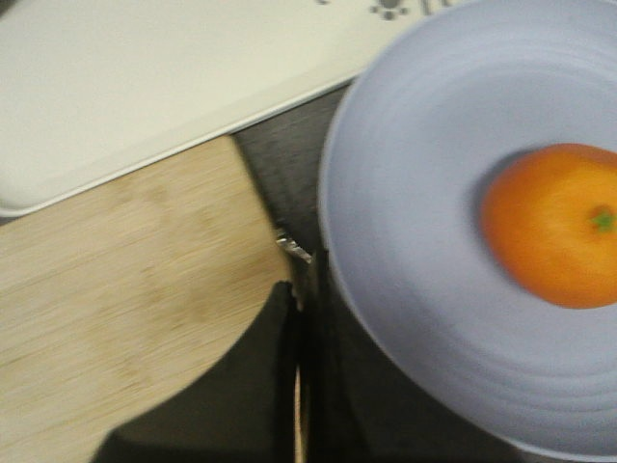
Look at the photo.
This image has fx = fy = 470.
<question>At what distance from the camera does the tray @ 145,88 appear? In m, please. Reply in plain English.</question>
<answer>The estimated depth of the tray @ 145,88 from the camera is 0.28 meters.</answer>
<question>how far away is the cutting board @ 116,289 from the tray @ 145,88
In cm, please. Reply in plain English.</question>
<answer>The direct distance between the tray @ 145,88 and the cutting board @ 116,289 works out to 12 centimeters.</answer>
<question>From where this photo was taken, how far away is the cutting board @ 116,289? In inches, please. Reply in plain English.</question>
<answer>From where the picture was taken, the cutting board @ 116,289 is about 10 inches away.</answer>
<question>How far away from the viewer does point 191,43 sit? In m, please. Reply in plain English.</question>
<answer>Along the camera's viewing axis, point 191,43 is 0.29 meters out.</answer>
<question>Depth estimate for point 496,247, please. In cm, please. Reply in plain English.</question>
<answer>In this image, the depth of point 496,247 is roughly 21 centimeters.</answer>
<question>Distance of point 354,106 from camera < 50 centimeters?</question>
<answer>yes</answer>
